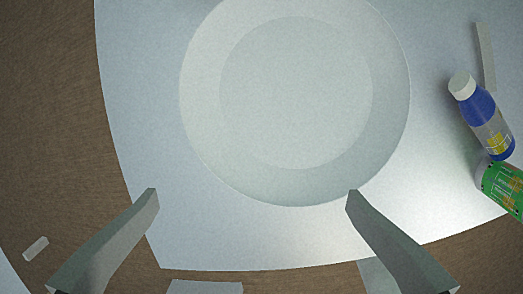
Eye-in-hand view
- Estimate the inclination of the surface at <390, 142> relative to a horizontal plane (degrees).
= 34
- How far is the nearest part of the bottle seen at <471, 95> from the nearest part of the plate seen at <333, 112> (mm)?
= 54
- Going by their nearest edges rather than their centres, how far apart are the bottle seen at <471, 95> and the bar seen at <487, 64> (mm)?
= 12
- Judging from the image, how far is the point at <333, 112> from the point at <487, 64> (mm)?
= 212
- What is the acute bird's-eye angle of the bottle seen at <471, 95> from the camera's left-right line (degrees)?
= 33
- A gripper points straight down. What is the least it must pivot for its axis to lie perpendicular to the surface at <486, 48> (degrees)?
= 0
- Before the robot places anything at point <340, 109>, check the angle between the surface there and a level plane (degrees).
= 0
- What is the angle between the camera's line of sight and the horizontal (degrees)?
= 73
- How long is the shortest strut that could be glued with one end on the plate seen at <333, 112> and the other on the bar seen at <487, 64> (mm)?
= 126
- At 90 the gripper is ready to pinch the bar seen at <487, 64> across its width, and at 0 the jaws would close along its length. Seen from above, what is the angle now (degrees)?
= 74
